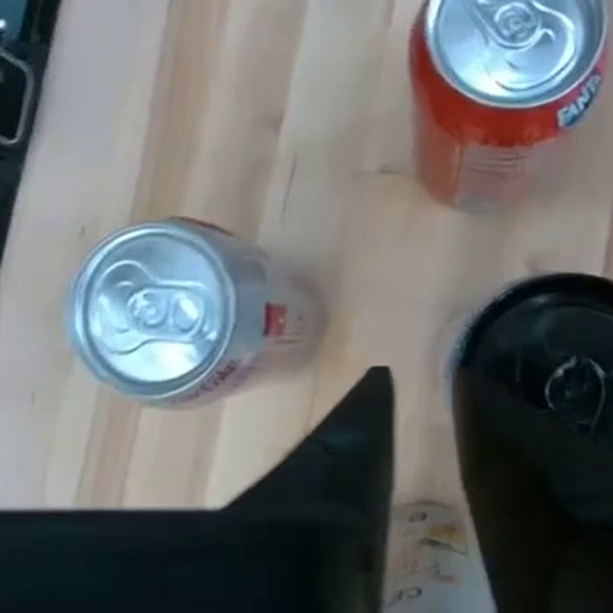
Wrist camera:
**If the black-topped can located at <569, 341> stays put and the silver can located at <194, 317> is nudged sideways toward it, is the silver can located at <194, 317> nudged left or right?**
right

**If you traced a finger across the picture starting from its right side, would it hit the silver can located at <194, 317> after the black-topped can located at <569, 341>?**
yes

